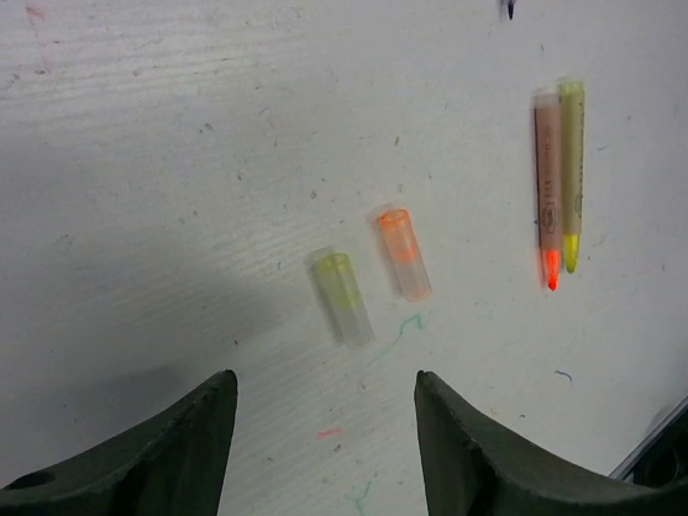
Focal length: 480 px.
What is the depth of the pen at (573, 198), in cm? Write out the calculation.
Physical size ~ 9.9 cm
Endpoints: (572, 82), (575, 264)
Size in the image = sqrt((575 - 572)**2 + (264 - 82)**2) = 182 px
Depth = focal length * physical size / size in the image = 480 * 9.9 / 182 = 26.1 cm
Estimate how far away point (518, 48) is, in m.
0.22
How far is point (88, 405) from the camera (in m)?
0.15
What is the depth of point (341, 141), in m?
0.18
